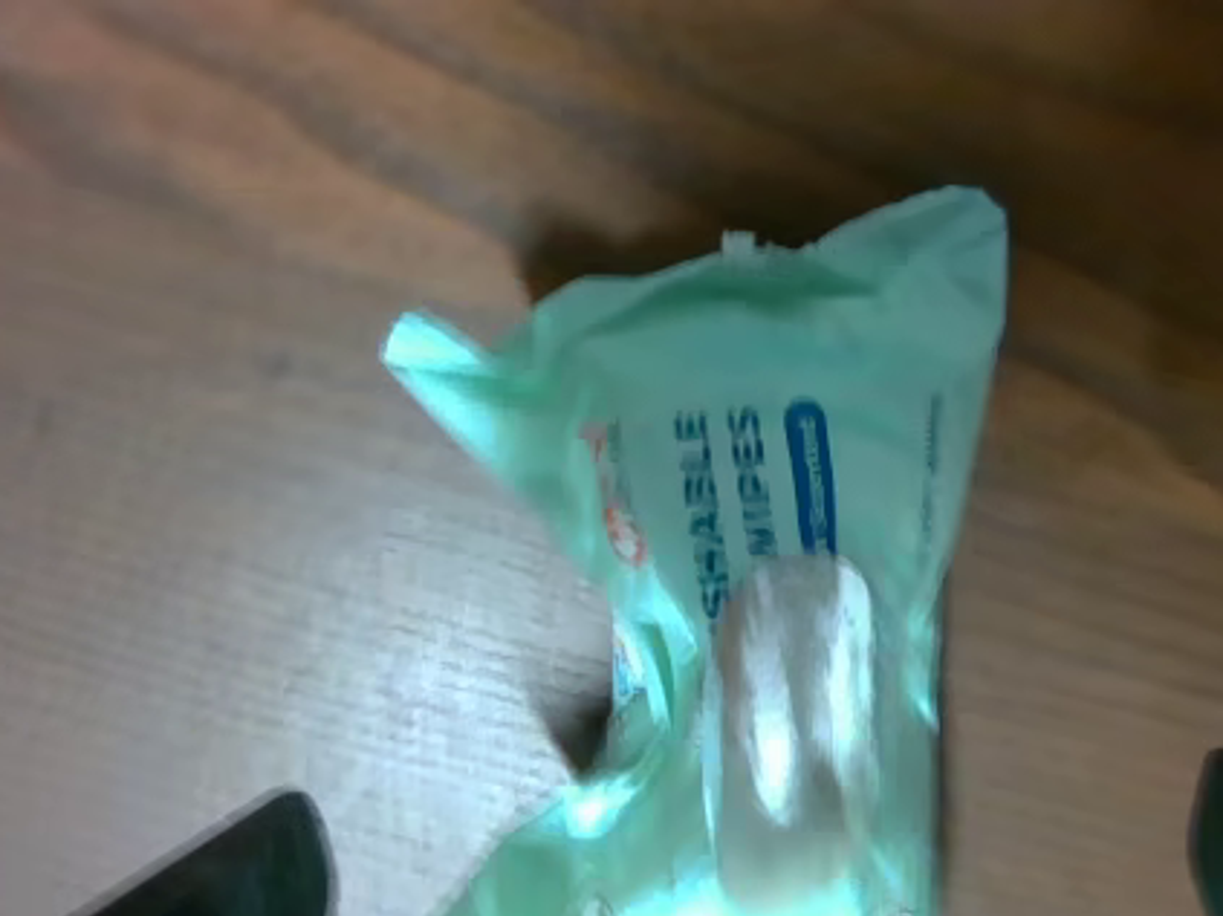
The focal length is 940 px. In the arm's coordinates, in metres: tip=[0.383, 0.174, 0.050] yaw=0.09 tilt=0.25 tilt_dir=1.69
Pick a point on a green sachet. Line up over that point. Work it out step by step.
Green sachet: at (724, 408)
Going straight down, the gripper lands at: (738, 773)
Gap right in the image: about -0.002 m
Gap up in the image: about 0.044 m
Image right, in the arm's axes = (cos(yaw), sin(yaw)) = (cos(0.09), sin(0.09)) = (0.996, 0.090)
Image up, in the arm's axes = (-sin(yaw), cos(yaw)) = (-0.090, 0.996)
Move = gap right * image right + gap up * image up = -0.002 * (0.996, 0.090) + 0.044 * (-0.090, 0.996) = (-0.006, 0.044) m
New position = tip + move = (0.383, 0.174) + (-0.006, 0.044) = (0.377, 0.218) m
Distance to move = sqrt((-0.006)^2 + 0.044^2) = 0.044 m
Lined up before the move (within 0.02 m)? 0.044 >= 0.02, so no
